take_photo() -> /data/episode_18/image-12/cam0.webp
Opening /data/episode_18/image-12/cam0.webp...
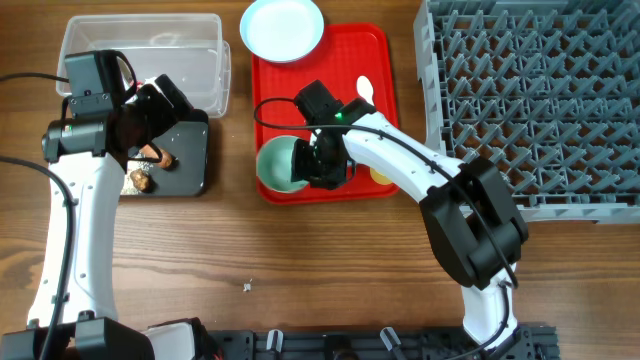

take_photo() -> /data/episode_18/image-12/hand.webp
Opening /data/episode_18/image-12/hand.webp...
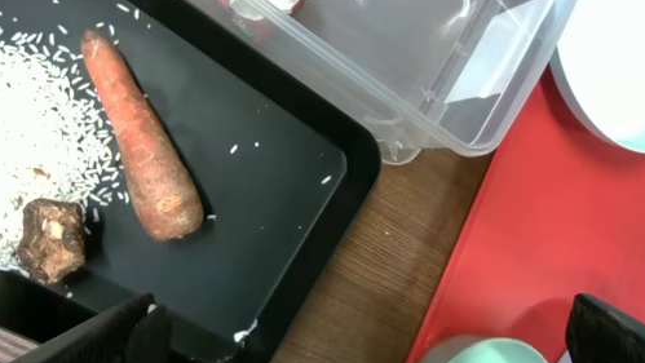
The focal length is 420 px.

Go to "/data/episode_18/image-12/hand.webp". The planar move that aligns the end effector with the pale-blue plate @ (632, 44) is 9.8 inches to the right and 0.2 inches up.
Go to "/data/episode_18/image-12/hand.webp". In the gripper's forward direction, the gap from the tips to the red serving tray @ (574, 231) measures 9.4 inches.
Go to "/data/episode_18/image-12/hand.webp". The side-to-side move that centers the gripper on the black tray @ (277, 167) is 2.4 inches to the left.
